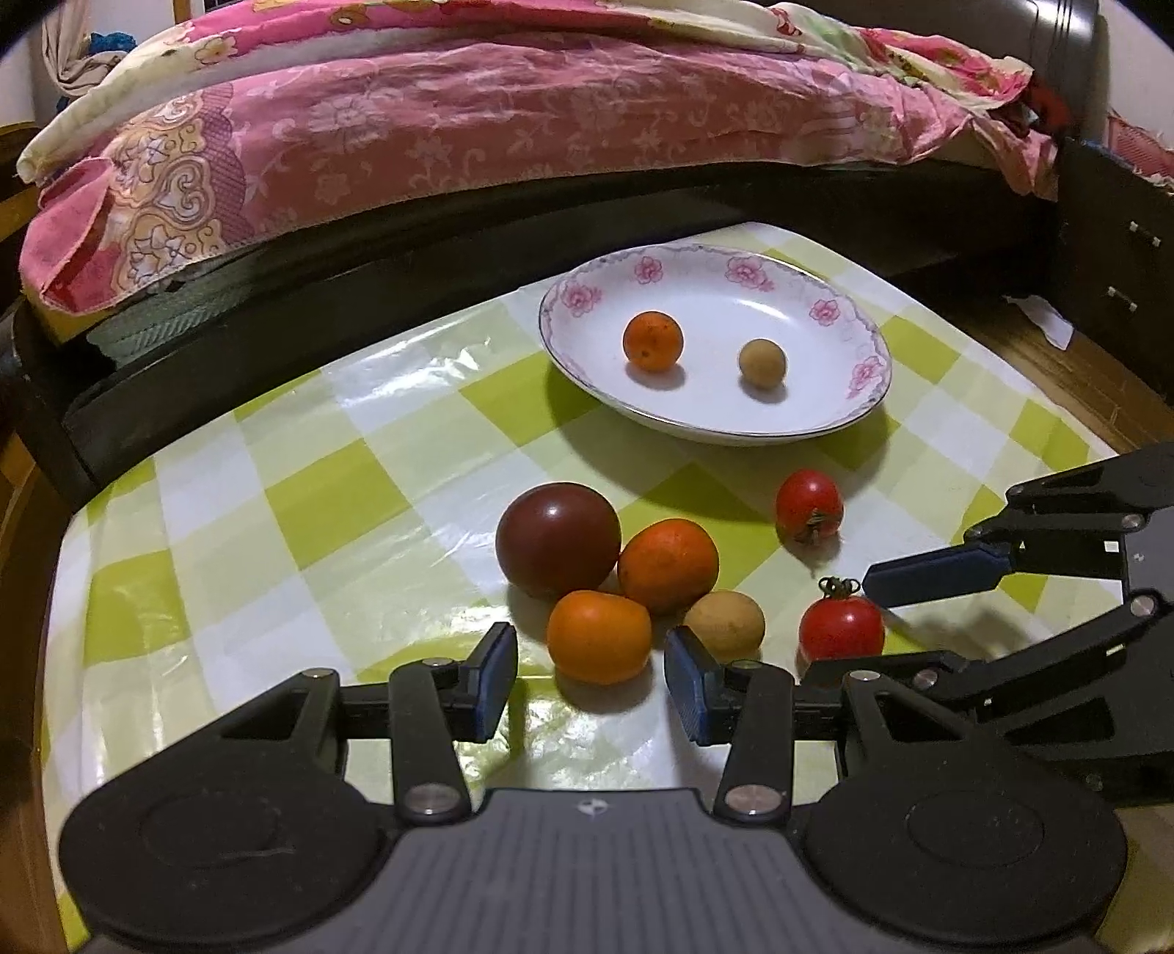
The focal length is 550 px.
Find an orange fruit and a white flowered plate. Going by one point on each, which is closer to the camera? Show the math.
Orange fruit: at (596, 634), depth ≈ 15.8 cm
White flowered plate: at (723, 296), depth ≈ 31.2 cm
Comparison: 15.8 < 31.2
Closer to the camera: orange fruit
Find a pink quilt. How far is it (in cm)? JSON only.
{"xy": [234, 164], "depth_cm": 19.9}
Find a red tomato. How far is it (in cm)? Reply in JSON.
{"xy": [837, 627], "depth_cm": 16.1}
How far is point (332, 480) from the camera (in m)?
0.228
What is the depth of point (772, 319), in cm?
29.9
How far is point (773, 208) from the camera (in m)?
0.406
